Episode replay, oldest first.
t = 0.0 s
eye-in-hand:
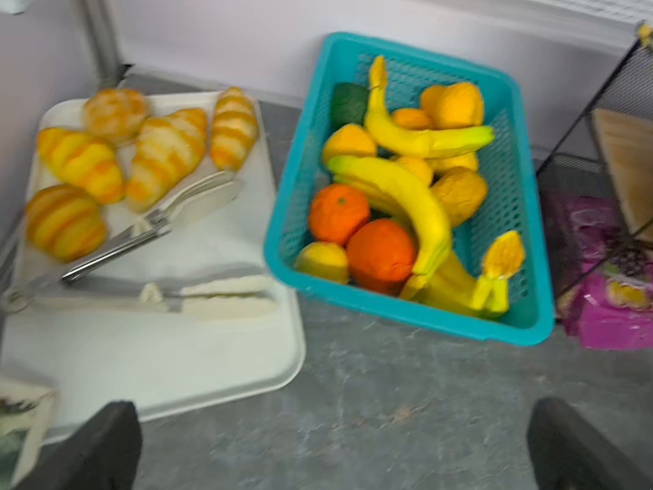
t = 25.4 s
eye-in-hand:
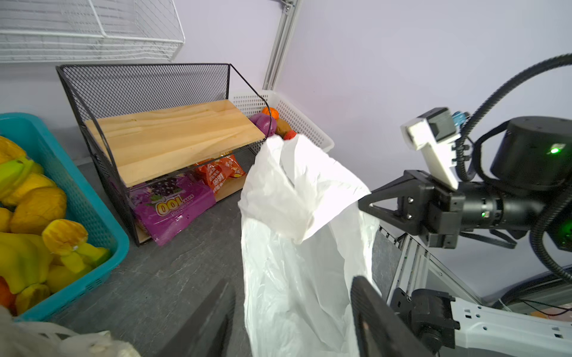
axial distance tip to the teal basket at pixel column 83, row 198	8.6 in
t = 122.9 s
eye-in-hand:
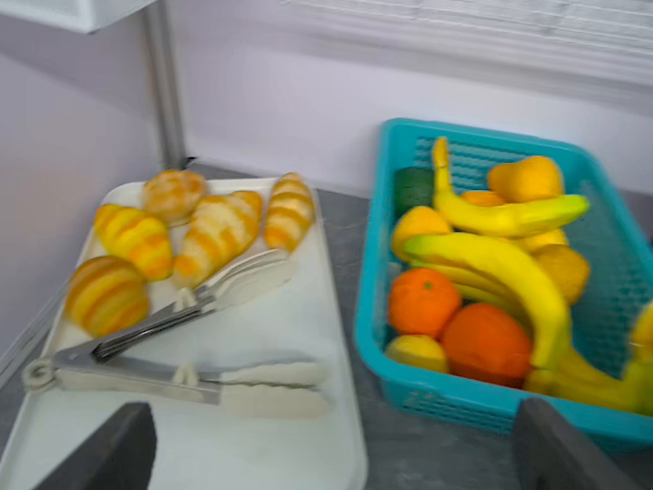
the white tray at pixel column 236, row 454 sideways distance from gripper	Left: 2.6 in
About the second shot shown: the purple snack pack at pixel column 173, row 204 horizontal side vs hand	Left
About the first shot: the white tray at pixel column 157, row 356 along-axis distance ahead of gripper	9.1 in
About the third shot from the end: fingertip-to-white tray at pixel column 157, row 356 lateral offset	Left: 6.1 in
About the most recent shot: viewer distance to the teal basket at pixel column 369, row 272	13.9 in
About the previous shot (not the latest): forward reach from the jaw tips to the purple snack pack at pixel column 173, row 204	10.6 in
